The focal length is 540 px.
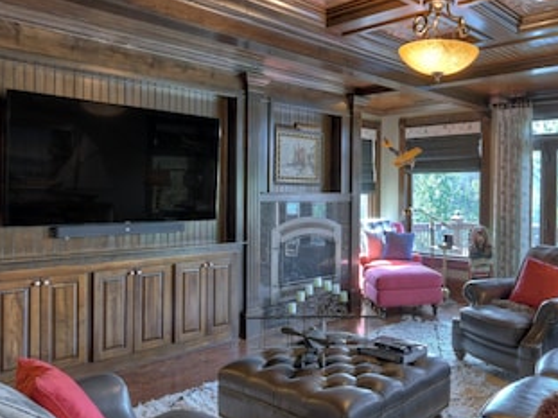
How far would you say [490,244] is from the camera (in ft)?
20.5

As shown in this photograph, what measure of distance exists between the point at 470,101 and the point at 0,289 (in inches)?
198

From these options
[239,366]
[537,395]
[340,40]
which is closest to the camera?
[537,395]

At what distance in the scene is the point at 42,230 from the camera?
4.33 metres

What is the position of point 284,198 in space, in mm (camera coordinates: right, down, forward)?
(89, -121, 5785)

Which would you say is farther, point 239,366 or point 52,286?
point 52,286

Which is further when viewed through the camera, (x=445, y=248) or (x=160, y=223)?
(x=445, y=248)

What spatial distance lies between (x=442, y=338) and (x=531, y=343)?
152cm

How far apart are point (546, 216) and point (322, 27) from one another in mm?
3934

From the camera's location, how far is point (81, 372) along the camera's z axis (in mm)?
4396

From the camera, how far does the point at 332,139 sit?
20.5 ft

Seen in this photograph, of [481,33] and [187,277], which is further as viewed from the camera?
[187,277]

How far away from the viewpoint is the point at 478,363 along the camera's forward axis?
162 inches

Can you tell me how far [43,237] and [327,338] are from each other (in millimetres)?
2321

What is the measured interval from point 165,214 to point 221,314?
1.10 meters

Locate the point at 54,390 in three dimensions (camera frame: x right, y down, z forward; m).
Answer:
(-0.70, 0.58, 1.91)

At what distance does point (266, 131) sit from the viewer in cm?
563

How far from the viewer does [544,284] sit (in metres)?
4.04

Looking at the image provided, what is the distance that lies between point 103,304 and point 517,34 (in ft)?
12.5

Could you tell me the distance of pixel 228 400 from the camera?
2.93m

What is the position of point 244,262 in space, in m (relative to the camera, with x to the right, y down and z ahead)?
(-0.30, 0.52, 5.40)

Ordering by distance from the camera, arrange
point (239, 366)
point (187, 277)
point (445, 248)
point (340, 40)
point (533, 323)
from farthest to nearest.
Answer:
point (445, 248) → point (187, 277) → point (340, 40) → point (533, 323) → point (239, 366)

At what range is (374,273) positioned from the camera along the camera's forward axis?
5.78 m
